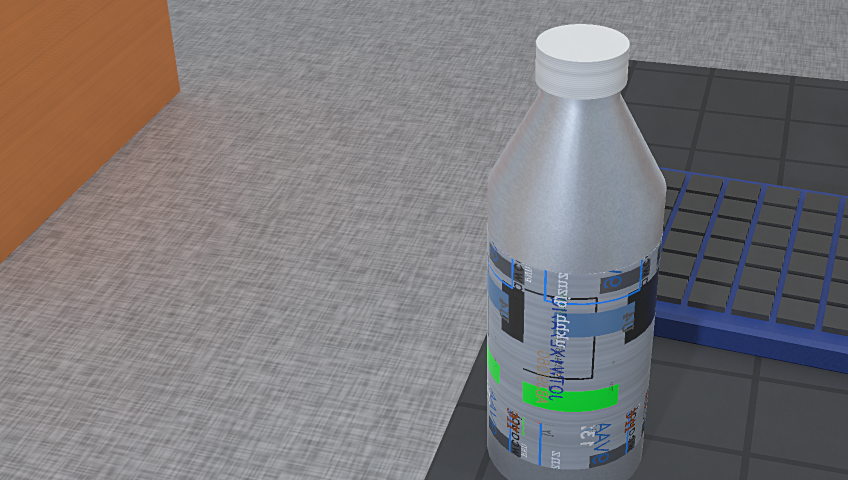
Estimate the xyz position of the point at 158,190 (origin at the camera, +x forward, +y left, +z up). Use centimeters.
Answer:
(226.5, 48.4, 9.0)

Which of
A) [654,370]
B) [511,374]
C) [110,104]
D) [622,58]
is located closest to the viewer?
[622,58]

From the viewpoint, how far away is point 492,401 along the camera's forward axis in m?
0.469

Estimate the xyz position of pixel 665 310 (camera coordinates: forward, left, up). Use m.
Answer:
(0.543, -0.106, -0.031)

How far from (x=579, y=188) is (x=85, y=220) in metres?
1.895

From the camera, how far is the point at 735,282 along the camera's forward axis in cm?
56.0

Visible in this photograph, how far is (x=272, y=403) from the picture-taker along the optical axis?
175.3cm

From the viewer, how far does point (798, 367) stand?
53.0 centimetres

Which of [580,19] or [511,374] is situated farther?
[580,19]

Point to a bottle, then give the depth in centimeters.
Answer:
(572, 270), 41.2 centimeters

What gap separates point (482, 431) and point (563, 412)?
0.064m

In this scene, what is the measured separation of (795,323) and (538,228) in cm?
17.7

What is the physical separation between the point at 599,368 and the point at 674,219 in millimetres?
184

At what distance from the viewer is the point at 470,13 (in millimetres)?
2924

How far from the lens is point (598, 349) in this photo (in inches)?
16.94

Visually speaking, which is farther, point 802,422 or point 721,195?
point 721,195

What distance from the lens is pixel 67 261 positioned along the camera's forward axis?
2.074 meters

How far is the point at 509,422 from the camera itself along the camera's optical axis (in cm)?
46.1
